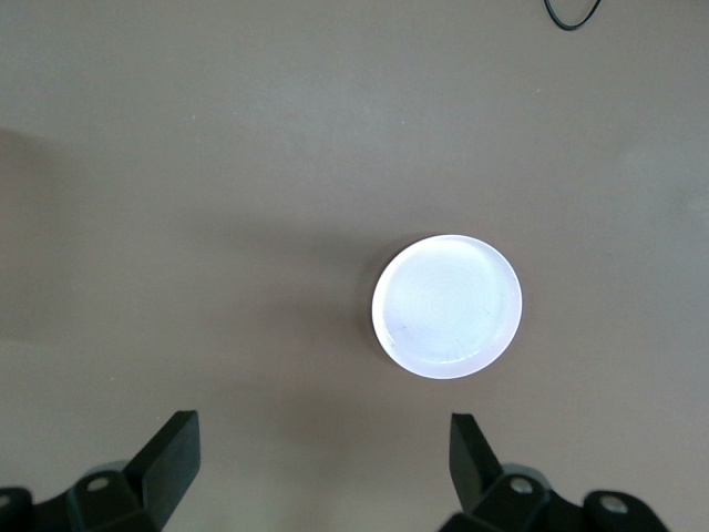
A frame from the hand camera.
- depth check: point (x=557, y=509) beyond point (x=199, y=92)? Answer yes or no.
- no
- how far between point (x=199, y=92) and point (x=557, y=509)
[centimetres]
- 51.3 centimetres or so.
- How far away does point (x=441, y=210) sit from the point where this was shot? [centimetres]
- 51.8 centimetres from the camera.
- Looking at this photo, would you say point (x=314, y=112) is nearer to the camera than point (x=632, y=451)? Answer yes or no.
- yes
